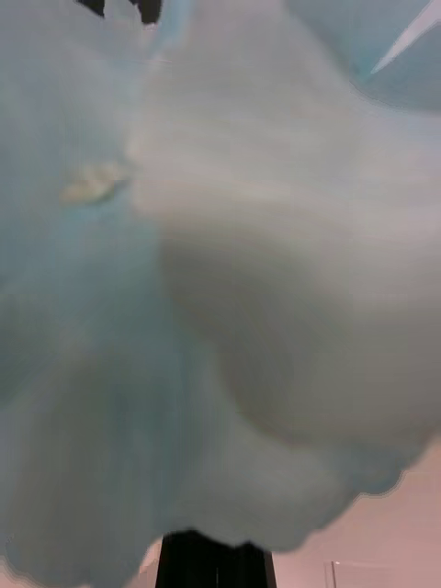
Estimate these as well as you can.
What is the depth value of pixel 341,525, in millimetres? Somewhere near 200 mm.
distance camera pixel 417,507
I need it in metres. It's about 0.192 m away.
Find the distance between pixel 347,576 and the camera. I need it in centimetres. 19.4 cm, roughly.
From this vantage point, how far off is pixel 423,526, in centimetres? I'd say 19.0 cm.
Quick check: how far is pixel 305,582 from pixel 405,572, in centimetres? Looks like 5.3 cm.
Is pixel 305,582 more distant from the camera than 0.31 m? No.
